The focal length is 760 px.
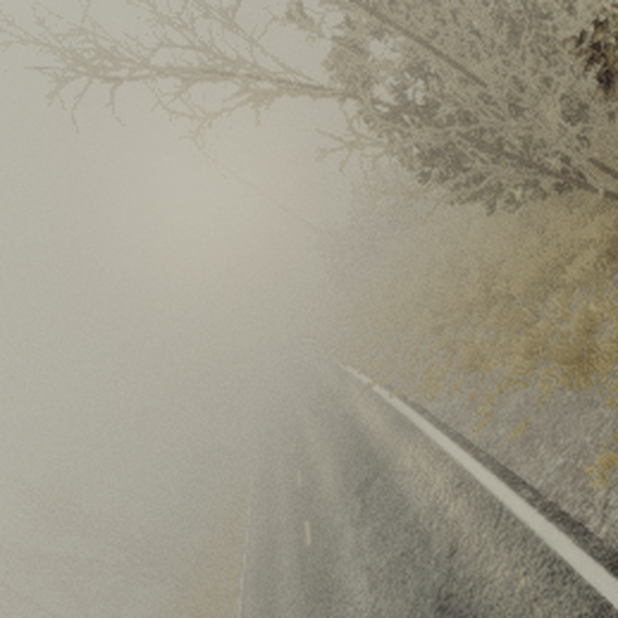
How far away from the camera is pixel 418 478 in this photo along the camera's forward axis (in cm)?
1203

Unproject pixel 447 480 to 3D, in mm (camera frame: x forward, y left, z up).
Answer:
(10763, -2026, -2533)

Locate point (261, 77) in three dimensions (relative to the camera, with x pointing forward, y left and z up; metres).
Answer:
(10.77, 0.61, 3.04)

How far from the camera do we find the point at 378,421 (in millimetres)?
17532

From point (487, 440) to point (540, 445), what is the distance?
1.70 metres

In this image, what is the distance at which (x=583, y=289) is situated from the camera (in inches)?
425

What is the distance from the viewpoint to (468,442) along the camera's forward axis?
11.2 m

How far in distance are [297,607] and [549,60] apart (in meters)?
10.4

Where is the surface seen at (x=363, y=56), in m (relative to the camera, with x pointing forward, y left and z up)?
(12.77, -0.92, 3.95)

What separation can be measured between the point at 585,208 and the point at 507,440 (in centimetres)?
433

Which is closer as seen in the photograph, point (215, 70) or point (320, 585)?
point (215, 70)

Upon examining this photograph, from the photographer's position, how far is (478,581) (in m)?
7.88

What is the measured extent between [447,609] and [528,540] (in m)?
1.36

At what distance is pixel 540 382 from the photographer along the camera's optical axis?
32.9ft

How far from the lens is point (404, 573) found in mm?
9952

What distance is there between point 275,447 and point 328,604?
22.7 m

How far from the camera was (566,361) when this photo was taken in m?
8.82

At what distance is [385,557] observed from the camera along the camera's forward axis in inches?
437

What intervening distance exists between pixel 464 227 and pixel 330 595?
40.6 ft
